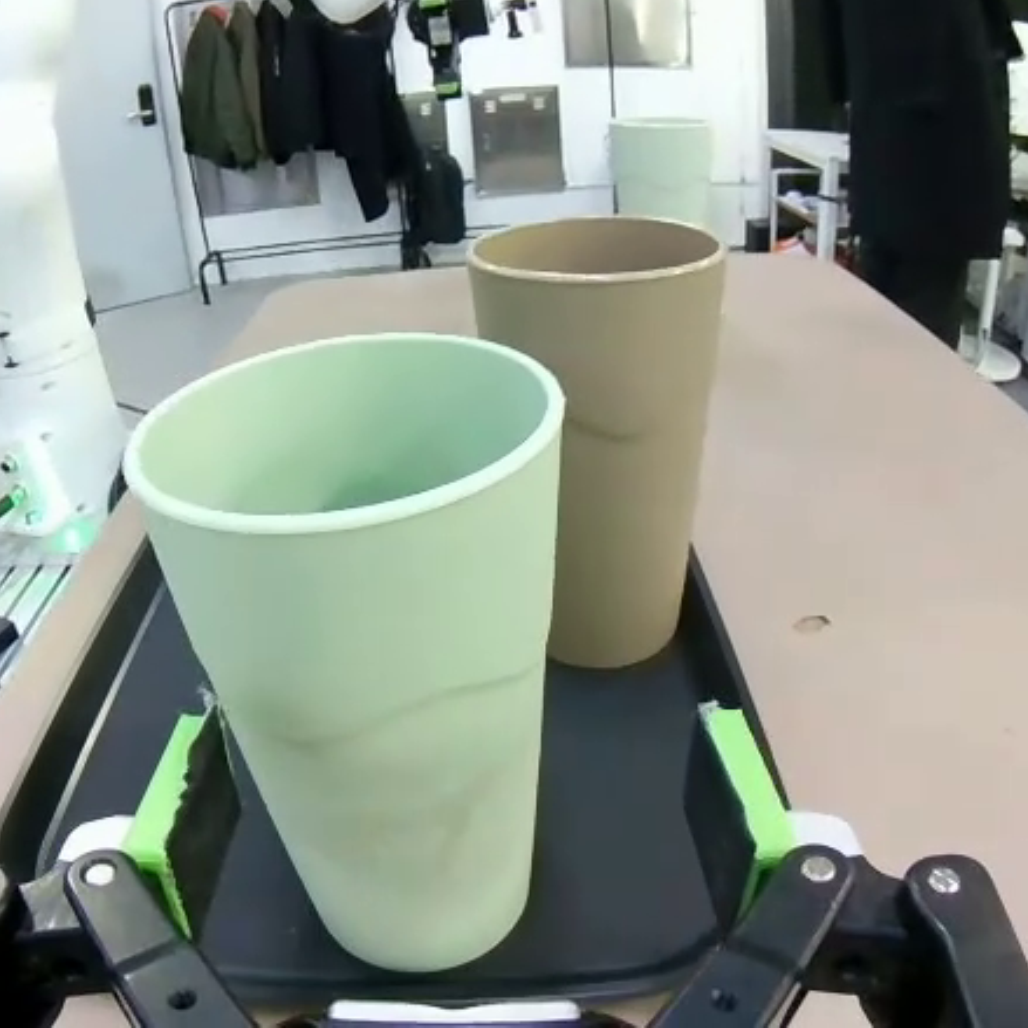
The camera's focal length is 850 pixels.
The physical width of the mint green cup located at column 427, row 546 comes out to 7.1 centimeters.
The brown cup located at column 610, row 300 sits 23.7 centimeters from the camera.
